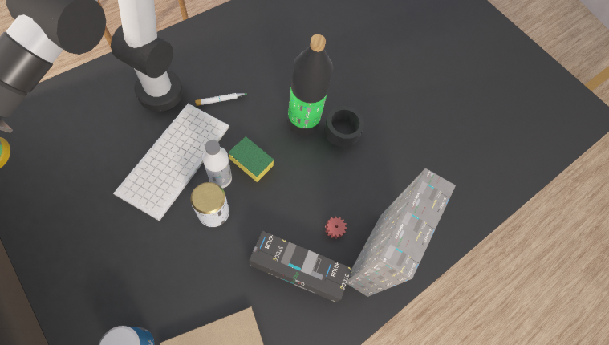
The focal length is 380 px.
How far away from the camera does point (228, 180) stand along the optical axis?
916mm

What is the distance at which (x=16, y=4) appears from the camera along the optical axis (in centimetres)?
55.9

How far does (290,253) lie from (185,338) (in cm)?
27.5

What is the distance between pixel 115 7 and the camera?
2073mm

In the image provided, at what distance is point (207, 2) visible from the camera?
7.064ft

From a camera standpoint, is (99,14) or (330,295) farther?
(330,295)

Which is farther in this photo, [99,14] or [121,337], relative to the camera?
[121,337]

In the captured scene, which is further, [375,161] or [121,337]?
[375,161]

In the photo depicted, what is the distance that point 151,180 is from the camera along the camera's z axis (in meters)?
0.908

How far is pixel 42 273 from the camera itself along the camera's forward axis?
81.4cm

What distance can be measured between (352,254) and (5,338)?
2.377ft

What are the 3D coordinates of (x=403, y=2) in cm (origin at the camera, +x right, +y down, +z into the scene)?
(33.3, -57.1, 126.7)

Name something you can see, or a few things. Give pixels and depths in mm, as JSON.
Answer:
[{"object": "can", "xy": [210, 204], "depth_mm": 803}, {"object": "sponge", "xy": [251, 159], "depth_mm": 935}, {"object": "box", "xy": [300, 266], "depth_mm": 808}, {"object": "bottle", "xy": [217, 164], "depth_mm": 819}]

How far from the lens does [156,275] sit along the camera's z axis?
83.7 cm

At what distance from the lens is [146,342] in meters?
0.726

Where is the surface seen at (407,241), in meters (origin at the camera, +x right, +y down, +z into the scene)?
(0.172, 0.116, 0.630)

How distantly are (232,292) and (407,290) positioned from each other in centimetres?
40.4

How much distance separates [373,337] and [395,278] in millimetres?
998
